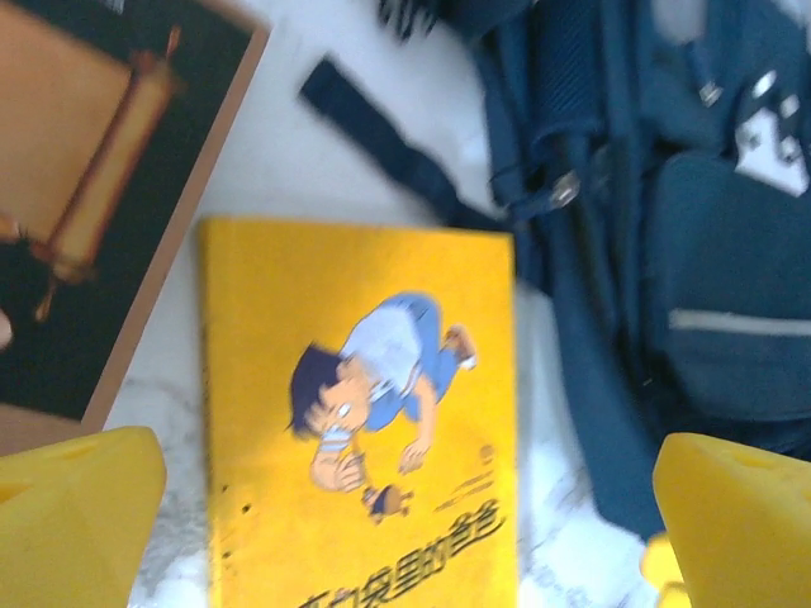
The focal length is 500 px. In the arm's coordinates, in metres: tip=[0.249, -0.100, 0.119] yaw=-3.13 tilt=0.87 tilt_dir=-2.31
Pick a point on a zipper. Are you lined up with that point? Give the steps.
Zipper: pixel (682, 319)
Where the gripper would land if it went straight down: (232, 402)
Gap right in the picture ≈ 0.222 m
Gap up in the picture ≈ 0.034 m
Picture right, in the arm's axes = (cos(yaw), sin(yaw)) = (cos(-3.13), sin(-3.13)) = (-1.000, -0.012)
Picture up, in the arm's axes = (-sin(yaw), cos(yaw)) = (0.012, -1.000)
Move = gap right · picture right + gap up · picture up = 0.222 · (-1.000, -0.012) + 0.034 · (0.012, -1.000) = (-0.222, -0.037) m
Goal = tip + move = (0.249, -0.100) + (-0.222, -0.037) = (0.027, -0.137) m
Length of the move = √((-0.222)² + (-0.037)²) = 0.225 m
Lined up (within 0.02 m)? 0.225 ≥ 0.02, so no
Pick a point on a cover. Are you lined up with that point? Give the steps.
Cover: pixel (361, 360)
Where the gripper would land if it went straight down: (232, 402)
Gap right in the picture ≈ 0.051 m
Gap up in the picture ≈ 0.014 m
Picture right, in the arm's axes = (cos(yaw), sin(yaw)) = (cos(-3.13), sin(-3.13)) = (-1.000, -0.012)
Picture up, in the arm's axes = (-sin(yaw), cos(yaw)) = (0.012, -1.000)
Move = gap right · picture right + gap up · picture up = 0.051 · (-1.000, -0.012) + 0.014 · (0.012, -1.000) = (-0.051, -0.015) m
Goal = tip + move = (0.249, -0.100) + (-0.051, -0.015) = (0.198, -0.115) m
Length of the move = √((-0.051)² + (-0.015)²) = 0.053 m
Lined up (within 0.02 m)? 0.053 ≥ 0.02, so no
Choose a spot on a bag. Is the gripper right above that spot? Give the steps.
Bag: pixel (635, 129)
Where the gripper would land if it went straight down: (232, 402)
Gap right in the picture ≈ 0.191 m
Gap up in the picture ≈ 0.135 m
Picture right, in the arm's axes = (cos(yaw), sin(yaw)) = (cos(-3.13), sin(-3.13)) = (-1.000, -0.012)
Picture up, in the arm's axes = (-sin(yaw), cos(yaw)) = (0.012, -1.000)
Move = gap right · picture right + gap up · picture up = 0.191 · (-1.000, -0.012) + 0.135 · (0.012, -1.000) = (-0.189, -0.137) m
Goal = tip + move = (0.249, -0.100) + (-0.189, -0.137) = (0.060, -0.237) m
Length of the move = √((-0.189)² + (-0.137)²) = 0.233 m
Lined up (within 0.02 m)? 0.233 ≥ 0.02, so no
